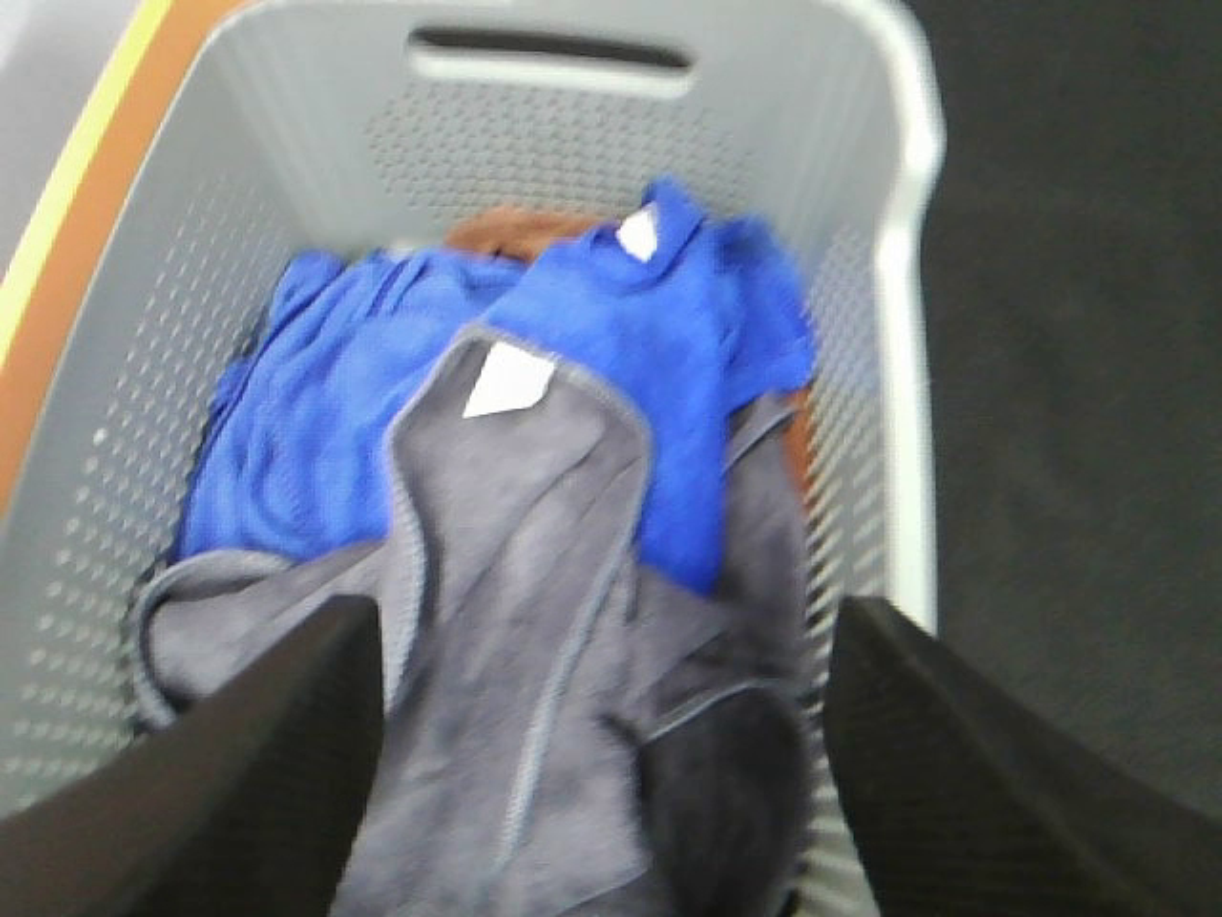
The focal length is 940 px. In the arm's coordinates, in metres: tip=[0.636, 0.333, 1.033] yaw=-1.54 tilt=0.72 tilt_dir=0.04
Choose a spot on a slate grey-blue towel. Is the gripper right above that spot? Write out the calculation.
Slate grey-blue towel: pixel (543, 671)
Where the gripper would land: (598, 730)
Gap right in the picture ≈ -0.018 m
Gap up in the picture ≈ 0.018 m
Picture right, in the arm's axes = (cos(yaw), sin(yaw)) = (cos(-1.54), sin(-1.54)) = (0.031, -1.000)
Picture up, in the arm's axes = (-sin(yaw), cos(yaw)) = (1.000, 0.031)
Move = gap right * picture right + gap up * picture up = -0.018 * (0.031, -1.000) + 0.018 * (1.000, 0.031) = (0.017, 0.019) m
New position = tip + move = (0.636, 0.333) + (0.017, 0.019) = (0.653, 0.352) m
Distance to move = sqrt(0.017^2 + 0.019^2) = 0.025 m
Lined up (within 0.02 m)? 0.025 >= 0.02, so no
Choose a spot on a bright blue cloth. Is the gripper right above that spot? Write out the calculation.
Bright blue cloth: pixel (631, 335)
Where the gripper would land: (598, 730)
Gap right in the picture ≈ 0.012 m
Gap up in the picture ≈ 0.157 m
Picture right, in the arm's axes = (cos(yaw), sin(yaw)) = (cos(-1.54), sin(-1.54)) = (0.031, -1.000)
Picture up, in the arm's axes = (-sin(yaw), cos(yaw)) = (1.000, 0.031)
Move = gap right * picture right + gap up * picture up = 0.012 * (0.031, -1.000) + 0.157 * (1.000, 0.031) = (0.157, -0.007) m
New position = tip + move = (0.636, 0.333) + (0.157, -0.007) = (0.793, 0.326) m
Distance to move = sqrt(0.157^2 + (-0.007)^2) = 0.157 m
Lined up (within 0.02 m)? 0.157 >= 0.02, so no
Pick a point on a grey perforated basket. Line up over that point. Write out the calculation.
Grey perforated basket: pixel (860, 230)
Where the gripper would land: (598, 730)
Gap right in the picture ≈ 0.091 m
Gap up in the picture ≈ 0.169 m
Picture right, in the arm's axes = (cos(yaw), sin(yaw)) = (cos(-1.54), sin(-1.54)) = (0.031, -1.000)
Picture up, in the arm's axes = (-sin(yaw), cos(yaw)) = (1.000, 0.031)
Move = gap right * picture right + gap up * picture up = 0.091 * (0.031, -1.000) + 0.169 * (1.000, 0.031) = (0.172, -0.086) m
New position = tip + move = (0.636, 0.333) + (0.172, -0.086) = (0.808, 0.247) m
Distance to move = sqrt(0.172^2 + (-0.086)^2) = 0.192 m
Lined up before moving (within 0.02 m)? 0.192 >= 0.02, so no
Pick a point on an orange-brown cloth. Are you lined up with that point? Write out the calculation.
Orange-brown cloth: pixel (518, 230)
Where the gripper would land: (598, 730)
Gap right in the picture ≈ -0.041 m
Gap up in the picture ≈ 0.231 m
Picture right, in the arm's axes = (cos(yaw), sin(yaw)) = (cos(-1.54), sin(-1.54)) = (0.031, -1.000)
Picture up, in the arm's axes = (-sin(yaw), cos(yaw)) = (1.000, 0.031)
Move = gap right * picture right + gap up * picture up = -0.041 * (0.031, -1.000) + 0.231 * (1.000, 0.031) = (0.230, 0.048) m
New position = tip + move = (0.636, 0.333) + (0.230, 0.048) = (0.866, 0.381) m
Distance to move = sqrt(0.230^2 + 0.048^2) = 0.235 m
Lined up (within 0.02 m)? 0.235 >= 0.02, so no
